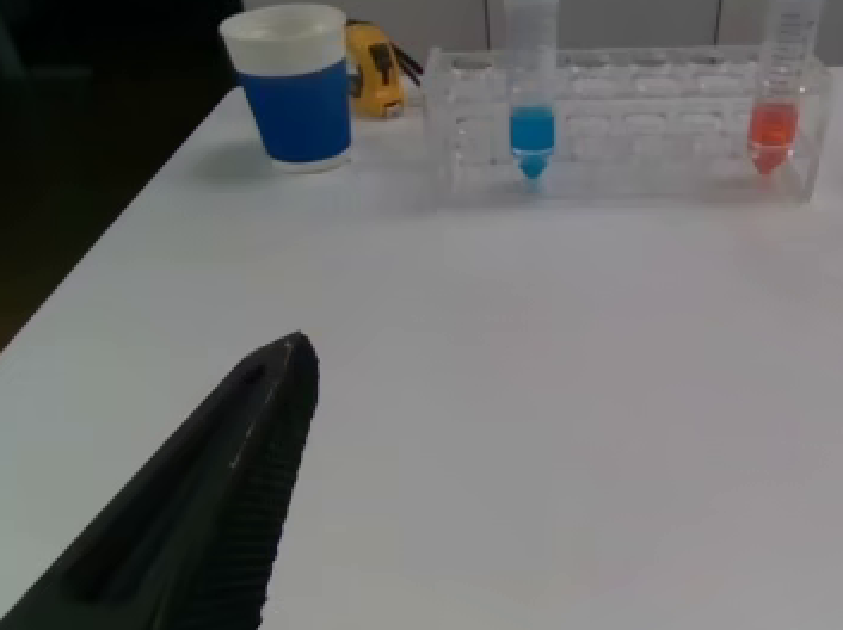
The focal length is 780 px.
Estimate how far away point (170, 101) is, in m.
2.703
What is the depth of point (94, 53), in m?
3.071
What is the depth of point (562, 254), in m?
0.435
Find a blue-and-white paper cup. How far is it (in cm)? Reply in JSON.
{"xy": [282, 39], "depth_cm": 45.9}
